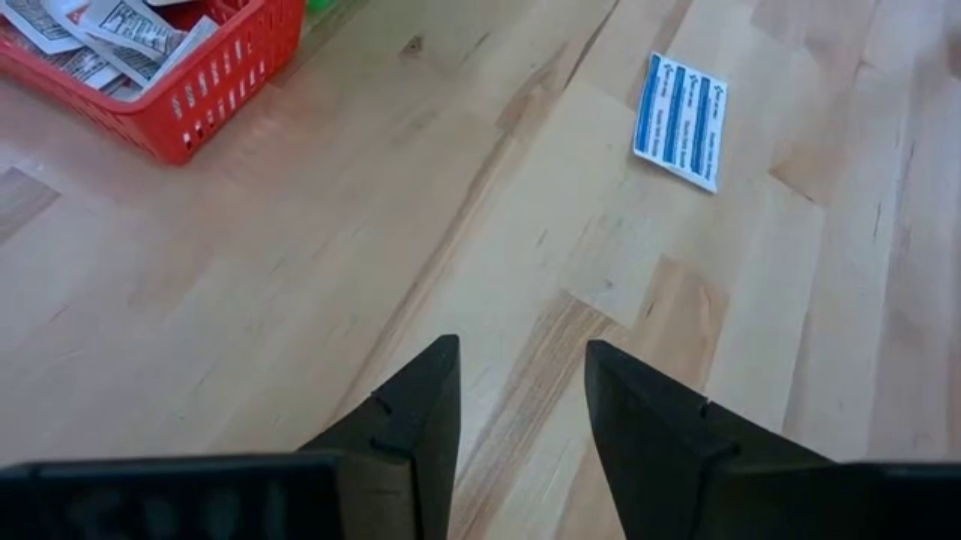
| offset from gripper axis to the striped packet | right 11 cm / up 4 cm |
| the striped packet observed depth | 29 cm |
